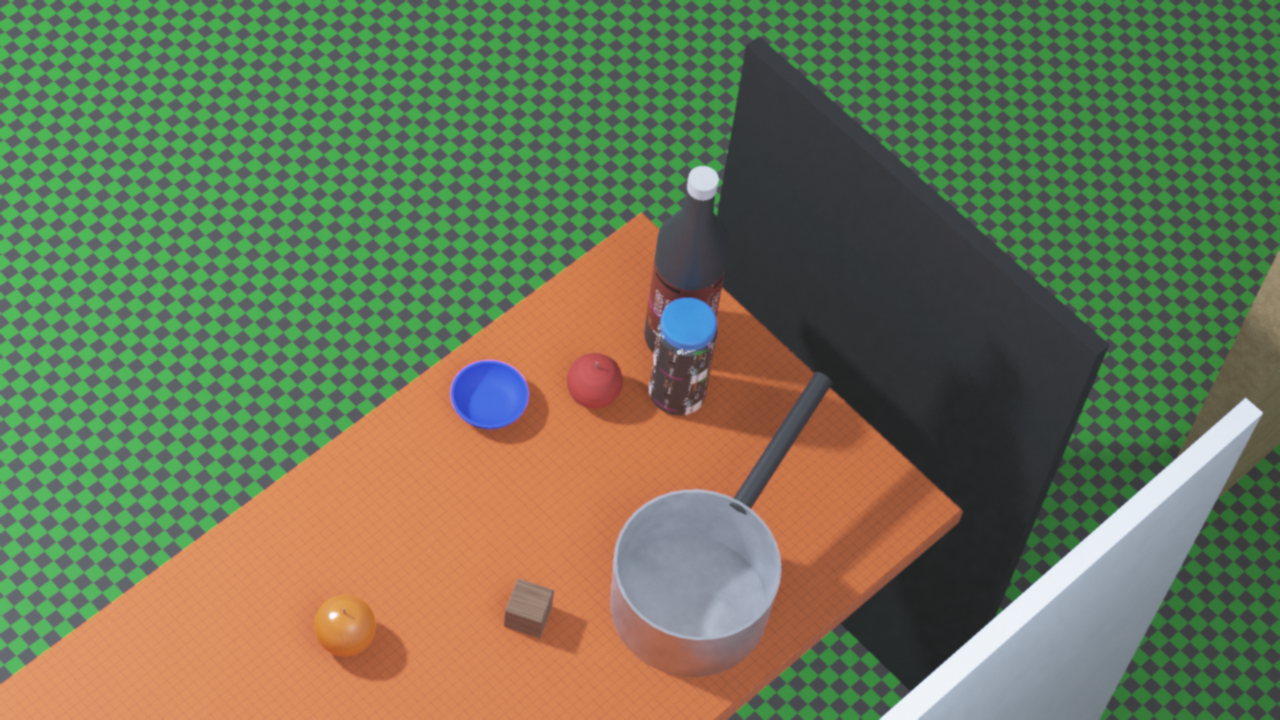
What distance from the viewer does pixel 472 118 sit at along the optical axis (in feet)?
13.524

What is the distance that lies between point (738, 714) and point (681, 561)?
2.679 feet

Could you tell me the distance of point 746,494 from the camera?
2.825 m

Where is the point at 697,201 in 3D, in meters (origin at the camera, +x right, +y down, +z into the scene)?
(0.058, -0.161, 2.786)

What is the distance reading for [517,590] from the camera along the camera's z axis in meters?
2.813

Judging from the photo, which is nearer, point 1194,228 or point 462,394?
point 462,394

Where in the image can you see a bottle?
[689, 253]

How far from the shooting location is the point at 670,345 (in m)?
2.867

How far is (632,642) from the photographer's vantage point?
281.1cm

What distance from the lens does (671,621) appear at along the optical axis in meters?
2.847

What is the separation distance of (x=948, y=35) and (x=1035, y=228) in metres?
0.371

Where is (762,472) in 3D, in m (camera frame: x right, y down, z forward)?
(0.126, 0.116, 2.833)

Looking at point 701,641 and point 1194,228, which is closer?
point 701,641

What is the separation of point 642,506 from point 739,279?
62.1 cm

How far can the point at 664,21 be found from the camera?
4.243 m

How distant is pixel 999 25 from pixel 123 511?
1.556 meters

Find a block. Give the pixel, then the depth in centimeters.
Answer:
(528, 608), 280.3 centimeters

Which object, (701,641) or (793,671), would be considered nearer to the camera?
(701,641)

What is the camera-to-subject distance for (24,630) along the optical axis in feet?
11.944
